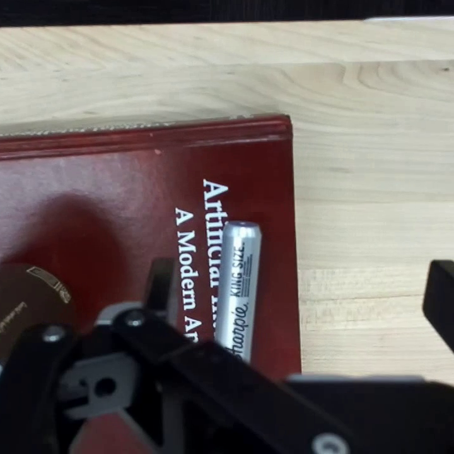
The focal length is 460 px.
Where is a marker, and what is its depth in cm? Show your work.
Location: (241, 291)
Opposite edges: (219, 289), (256, 292)
Size in the image = √((256 - 219)² + (292 - 289)²) = 37 px
Physical size ≈ 1.9 cm
Distance from the camera = focal length · physical size / size in the image = 460 · 1.9 / 37 = 23.6 cm
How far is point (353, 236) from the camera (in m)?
0.296
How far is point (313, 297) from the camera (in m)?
0.304
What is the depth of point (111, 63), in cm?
27.2
